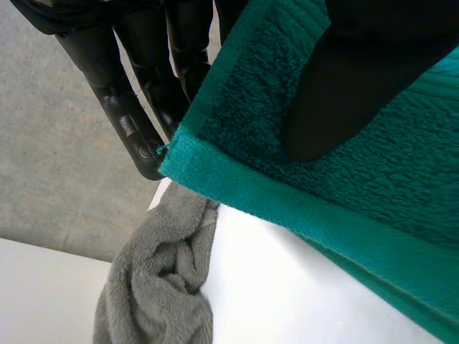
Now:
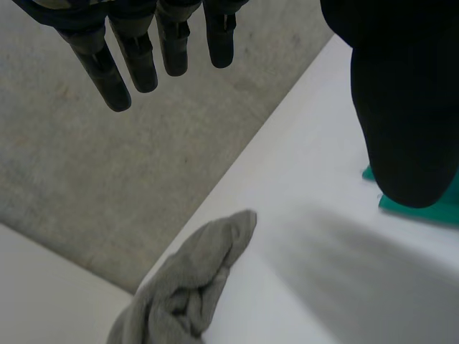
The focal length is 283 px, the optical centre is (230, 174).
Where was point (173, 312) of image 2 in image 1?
[159, 273]
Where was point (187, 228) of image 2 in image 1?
[164, 183]
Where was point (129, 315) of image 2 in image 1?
[107, 288]
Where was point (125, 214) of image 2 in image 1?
[91, 182]
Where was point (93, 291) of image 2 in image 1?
[77, 271]
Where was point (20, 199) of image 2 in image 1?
out of view
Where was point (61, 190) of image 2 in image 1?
[4, 171]
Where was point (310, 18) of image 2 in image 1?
out of view
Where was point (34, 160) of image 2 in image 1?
out of view
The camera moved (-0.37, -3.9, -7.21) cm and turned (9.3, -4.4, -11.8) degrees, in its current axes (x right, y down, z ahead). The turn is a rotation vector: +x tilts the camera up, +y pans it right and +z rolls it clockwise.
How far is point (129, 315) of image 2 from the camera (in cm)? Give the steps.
In image 1: (107, 288)
Lens distortion: small
Without the rotation = (107, 288) rotated by (-9.3, 4.4, 11.8) degrees = (98, 313)
Parallax in x = 98 - 129 = -31 px
Pixels from centre = 98 - 230 = -132 px
Depth = (focal length * move right - pixels from centre * move ahead) / parallax = (283 * (-0.37) - (-132) * (-7.21)) / (-31) = (-104.71 - 951.72) / (-31) = -1056.43 / (-31) = 34.1 cm
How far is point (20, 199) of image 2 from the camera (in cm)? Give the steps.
In image 1: out of view, so can't triangulate
Depth by eye ~ 62.3 cm
